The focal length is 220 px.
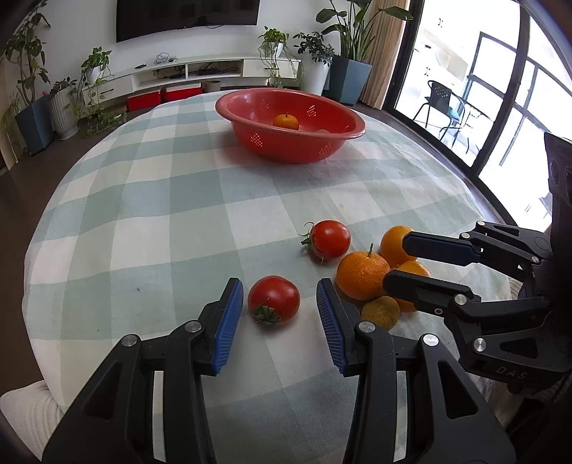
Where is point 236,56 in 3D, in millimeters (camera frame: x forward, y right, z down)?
(1487, -375, -1524)

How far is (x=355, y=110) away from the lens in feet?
6.564

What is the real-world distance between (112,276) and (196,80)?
84.81 inches

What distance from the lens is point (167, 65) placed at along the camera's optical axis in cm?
127.1

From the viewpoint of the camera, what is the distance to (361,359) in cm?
6.3

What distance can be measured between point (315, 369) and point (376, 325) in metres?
0.065

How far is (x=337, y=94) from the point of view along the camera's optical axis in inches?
77.32

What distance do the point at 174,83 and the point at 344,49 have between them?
1674 mm

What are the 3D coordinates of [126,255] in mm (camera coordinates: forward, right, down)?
(146, -124, 22)

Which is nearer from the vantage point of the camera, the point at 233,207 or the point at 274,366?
the point at 274,366

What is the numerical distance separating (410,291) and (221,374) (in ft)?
0.394

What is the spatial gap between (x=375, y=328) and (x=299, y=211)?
14.5 cm

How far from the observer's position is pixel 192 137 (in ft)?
0.923

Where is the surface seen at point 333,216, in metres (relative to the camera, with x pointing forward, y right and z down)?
(0.209, 0.052, -0.012)

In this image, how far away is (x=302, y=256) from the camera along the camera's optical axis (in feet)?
0.570

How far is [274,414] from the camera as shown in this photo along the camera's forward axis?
9.3 cm

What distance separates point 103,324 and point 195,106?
0.409m

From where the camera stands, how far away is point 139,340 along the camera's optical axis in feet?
0.209

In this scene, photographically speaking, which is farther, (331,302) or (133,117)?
(133,117)

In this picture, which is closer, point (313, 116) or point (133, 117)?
point (313, 116)

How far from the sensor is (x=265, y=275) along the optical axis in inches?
6.25

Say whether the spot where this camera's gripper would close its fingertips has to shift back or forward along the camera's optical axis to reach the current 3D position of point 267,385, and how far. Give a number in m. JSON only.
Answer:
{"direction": "back", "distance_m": 0.025}

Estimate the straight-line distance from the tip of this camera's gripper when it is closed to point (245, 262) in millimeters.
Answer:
42

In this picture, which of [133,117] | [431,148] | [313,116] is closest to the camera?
[313,116]

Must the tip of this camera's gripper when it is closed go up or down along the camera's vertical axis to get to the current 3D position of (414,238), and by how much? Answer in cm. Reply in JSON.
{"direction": "up", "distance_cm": 2.8}

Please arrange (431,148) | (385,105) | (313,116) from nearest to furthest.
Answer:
1. (313,116)
2. (431,148)
3. (385,105)

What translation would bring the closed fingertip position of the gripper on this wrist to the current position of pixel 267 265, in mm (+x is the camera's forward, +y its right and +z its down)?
(34, -9, -7)
